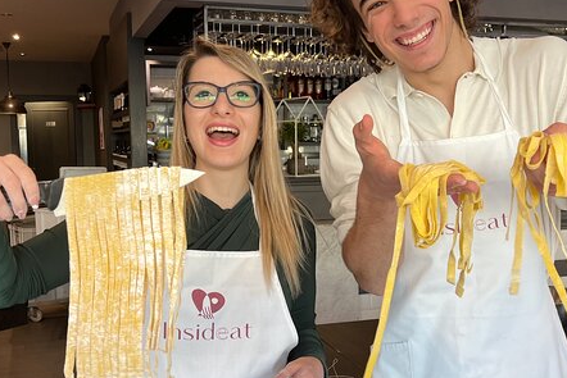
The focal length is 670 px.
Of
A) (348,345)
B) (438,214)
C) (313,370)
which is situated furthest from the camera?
(348,345)

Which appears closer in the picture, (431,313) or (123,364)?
(123,364)

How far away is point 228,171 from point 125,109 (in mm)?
6064

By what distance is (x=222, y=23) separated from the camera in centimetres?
492

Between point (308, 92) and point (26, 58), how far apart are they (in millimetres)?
7800

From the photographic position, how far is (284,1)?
15.8 feet

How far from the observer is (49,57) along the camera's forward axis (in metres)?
11.8

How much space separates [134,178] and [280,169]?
0.57m

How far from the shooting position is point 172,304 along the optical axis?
115 cm

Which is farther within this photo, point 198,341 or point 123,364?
point 198,341

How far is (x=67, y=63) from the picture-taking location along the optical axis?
493 inches

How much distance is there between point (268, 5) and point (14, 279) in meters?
3.85

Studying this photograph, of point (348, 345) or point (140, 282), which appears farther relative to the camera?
point (348, 345)

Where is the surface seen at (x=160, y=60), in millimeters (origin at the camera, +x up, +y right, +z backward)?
(1278, -1220, -6691)

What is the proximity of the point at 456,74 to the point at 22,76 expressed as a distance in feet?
39.3

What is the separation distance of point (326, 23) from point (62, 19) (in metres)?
7.34

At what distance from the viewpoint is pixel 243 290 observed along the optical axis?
4.96 feet

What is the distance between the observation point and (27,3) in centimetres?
725

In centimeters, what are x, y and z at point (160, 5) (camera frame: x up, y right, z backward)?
(131, -87, -479)

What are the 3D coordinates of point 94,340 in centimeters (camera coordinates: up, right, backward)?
(-26, -32, -114)

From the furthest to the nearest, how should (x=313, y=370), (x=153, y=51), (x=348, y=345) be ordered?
(x=153, y=51) > (x=348, y=345) > (x=313, y=370)

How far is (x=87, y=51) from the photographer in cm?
1123

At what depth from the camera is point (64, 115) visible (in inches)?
500
